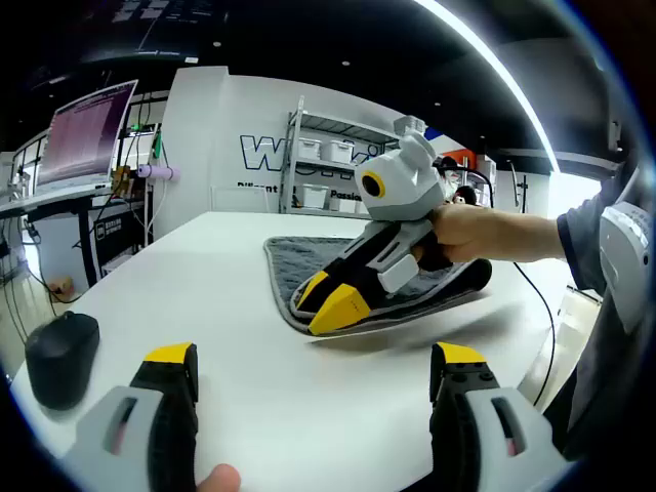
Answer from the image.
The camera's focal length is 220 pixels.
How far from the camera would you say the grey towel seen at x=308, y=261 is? 35.6 centimetres.
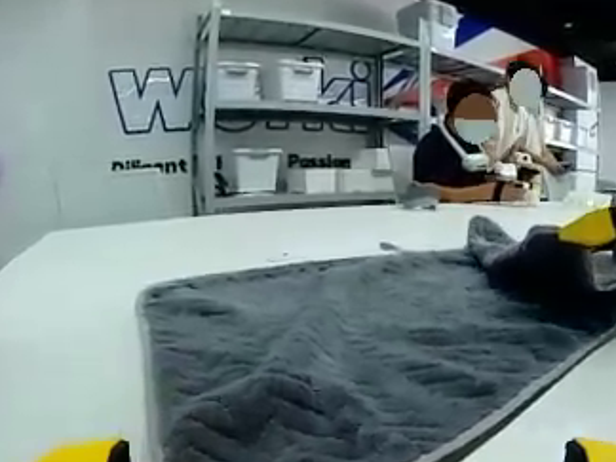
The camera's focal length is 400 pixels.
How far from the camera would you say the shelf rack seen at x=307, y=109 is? 252.9 centimetres.
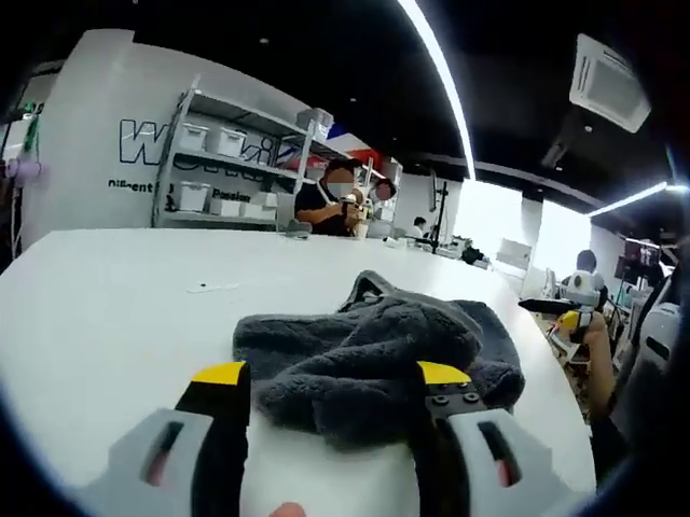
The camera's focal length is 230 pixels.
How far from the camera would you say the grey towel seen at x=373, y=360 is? 12.8 centimetres.
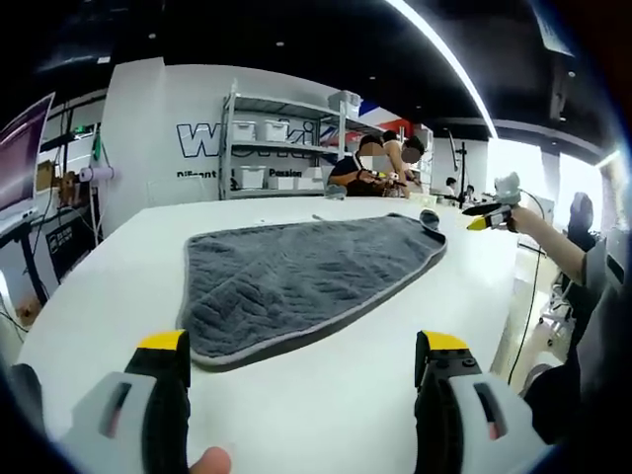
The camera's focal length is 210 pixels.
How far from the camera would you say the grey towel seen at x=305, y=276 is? 26.2 centimetres.
